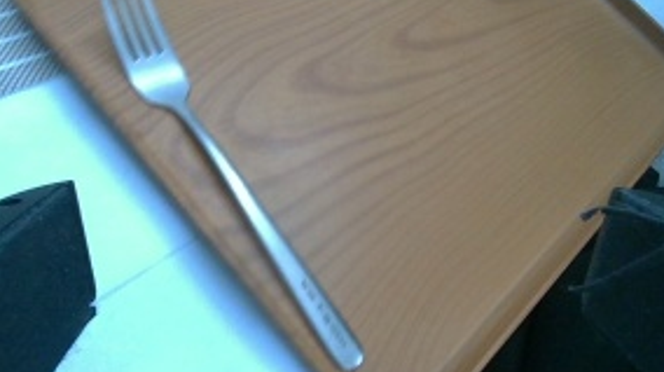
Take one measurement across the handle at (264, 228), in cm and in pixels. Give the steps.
Physical size ≈ 13.0 cm
Edges: (182, 105), (356, 366)
Size in the image = √((356 − 182)² + (366 − 105)²) = 314 px
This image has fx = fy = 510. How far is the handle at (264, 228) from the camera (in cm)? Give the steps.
Distance from the camera = focal length × physical size ÷ size in the image = 510 × 13.0 ÷ 314 = 21.1 cm
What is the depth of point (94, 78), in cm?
21.0
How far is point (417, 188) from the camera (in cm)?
24.1
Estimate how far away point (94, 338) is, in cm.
17.2
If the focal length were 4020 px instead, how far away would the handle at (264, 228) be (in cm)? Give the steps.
Distance from the camera = focal length × physical size ÷ size in the image = 4020 × 13.0 ÷ 314 = 166.4 cm
